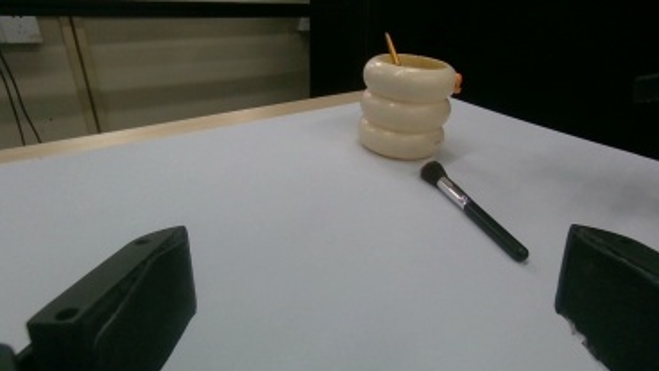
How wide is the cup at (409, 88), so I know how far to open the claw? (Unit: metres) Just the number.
0.098
